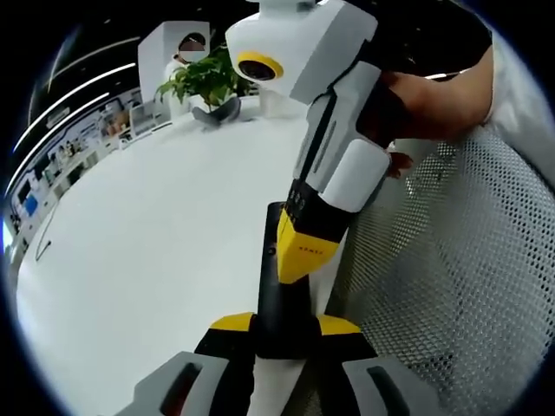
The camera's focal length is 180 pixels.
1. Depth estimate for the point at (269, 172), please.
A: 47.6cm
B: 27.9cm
B
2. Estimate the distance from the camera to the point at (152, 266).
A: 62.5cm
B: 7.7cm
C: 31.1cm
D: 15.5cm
D
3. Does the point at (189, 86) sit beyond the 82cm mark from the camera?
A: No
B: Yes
A
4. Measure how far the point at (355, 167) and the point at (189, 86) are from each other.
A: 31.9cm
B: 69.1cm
B
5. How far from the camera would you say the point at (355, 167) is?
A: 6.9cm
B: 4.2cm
A
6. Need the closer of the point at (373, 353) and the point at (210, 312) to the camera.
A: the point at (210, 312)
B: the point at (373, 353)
B
